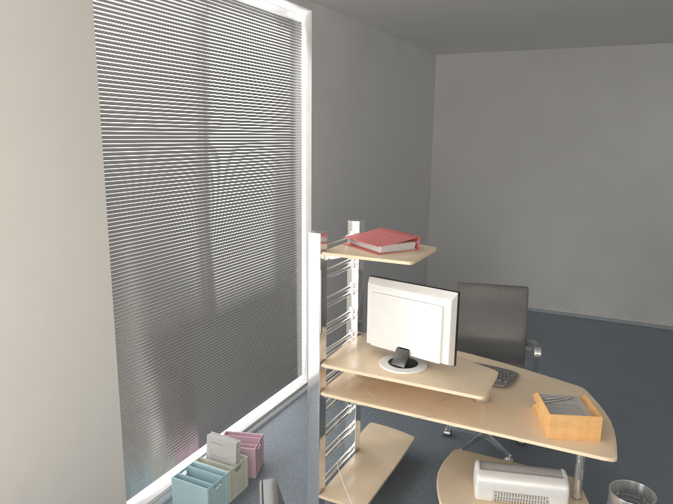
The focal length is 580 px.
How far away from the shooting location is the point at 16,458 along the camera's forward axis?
244 cm

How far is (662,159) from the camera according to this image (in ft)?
20.1

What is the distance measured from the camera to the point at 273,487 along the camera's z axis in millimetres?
1674

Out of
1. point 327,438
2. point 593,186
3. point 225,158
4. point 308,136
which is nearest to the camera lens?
point 225,158

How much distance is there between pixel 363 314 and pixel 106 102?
351 centimetres

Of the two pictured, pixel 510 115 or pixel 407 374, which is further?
pixel 510 115

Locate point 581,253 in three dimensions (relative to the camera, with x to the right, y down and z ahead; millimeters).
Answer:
(2791, 19, 6627)

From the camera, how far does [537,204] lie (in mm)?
6753

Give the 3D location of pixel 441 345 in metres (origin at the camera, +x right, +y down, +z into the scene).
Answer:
(0.51, 0.46, 2.83)

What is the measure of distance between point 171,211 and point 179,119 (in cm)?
51

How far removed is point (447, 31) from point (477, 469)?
13.3 ft

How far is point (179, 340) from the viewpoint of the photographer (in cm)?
340

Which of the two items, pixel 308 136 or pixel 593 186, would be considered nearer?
pixel 308 136

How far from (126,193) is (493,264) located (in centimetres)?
514

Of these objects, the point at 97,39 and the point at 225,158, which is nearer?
the point at 97,39

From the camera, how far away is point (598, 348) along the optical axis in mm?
5738

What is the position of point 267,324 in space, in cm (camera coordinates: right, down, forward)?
(-51, 53, 425)

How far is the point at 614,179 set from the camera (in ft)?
20.8

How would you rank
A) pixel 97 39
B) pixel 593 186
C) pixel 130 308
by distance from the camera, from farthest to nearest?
pixel 593 186, pixel 130 308, pixel 97 39

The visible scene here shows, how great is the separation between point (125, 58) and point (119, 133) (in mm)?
366

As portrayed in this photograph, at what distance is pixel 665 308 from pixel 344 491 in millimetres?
4811

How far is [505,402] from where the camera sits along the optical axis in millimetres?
2923

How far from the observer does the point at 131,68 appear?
2.87m
